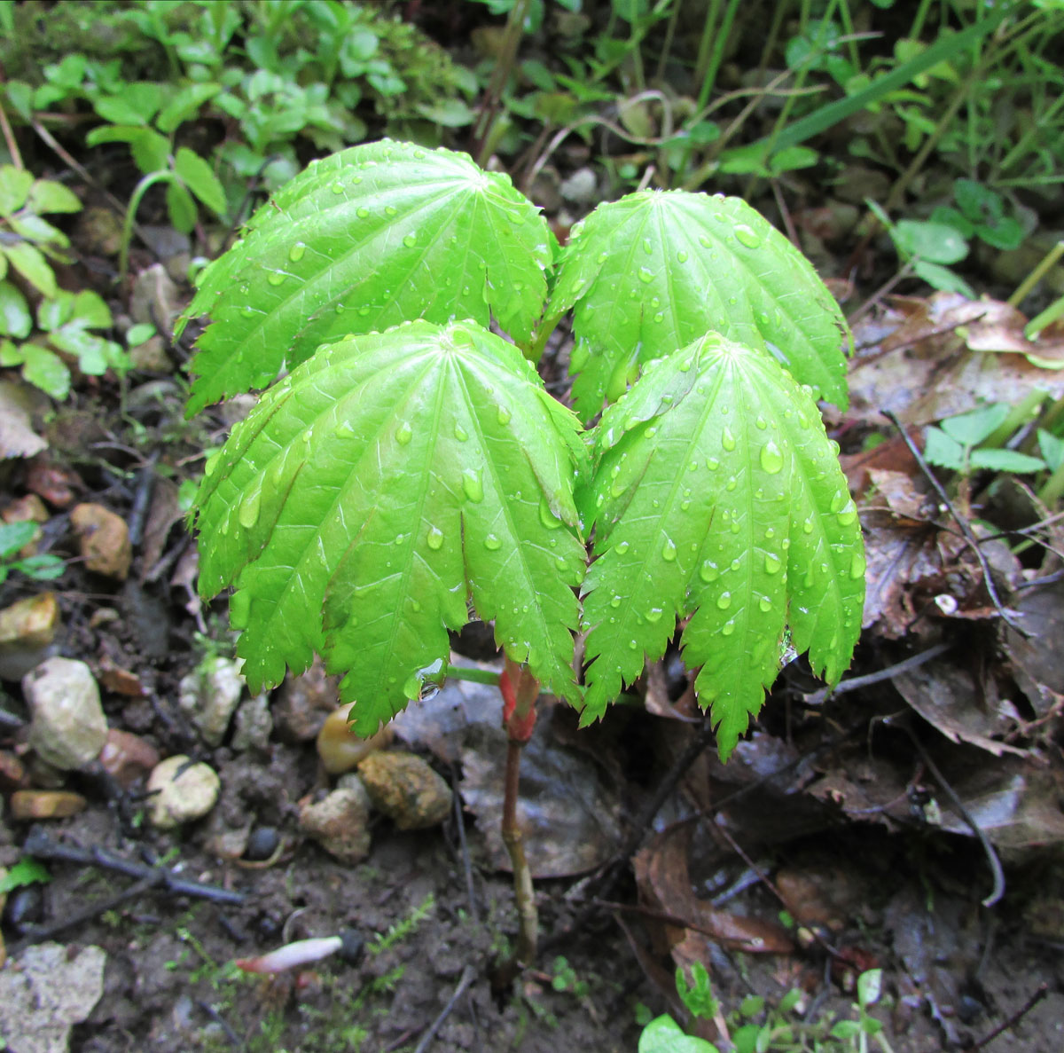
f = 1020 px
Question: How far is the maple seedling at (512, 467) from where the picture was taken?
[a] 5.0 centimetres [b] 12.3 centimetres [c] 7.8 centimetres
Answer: b

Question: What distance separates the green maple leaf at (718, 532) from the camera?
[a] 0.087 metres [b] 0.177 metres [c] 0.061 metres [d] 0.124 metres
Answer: d

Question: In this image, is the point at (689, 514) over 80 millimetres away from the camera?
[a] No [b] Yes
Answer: b

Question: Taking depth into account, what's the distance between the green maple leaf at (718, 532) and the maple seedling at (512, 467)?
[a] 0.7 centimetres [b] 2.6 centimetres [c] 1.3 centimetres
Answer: b

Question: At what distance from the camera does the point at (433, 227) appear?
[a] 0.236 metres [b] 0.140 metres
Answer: b

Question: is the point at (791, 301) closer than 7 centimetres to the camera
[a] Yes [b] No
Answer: b

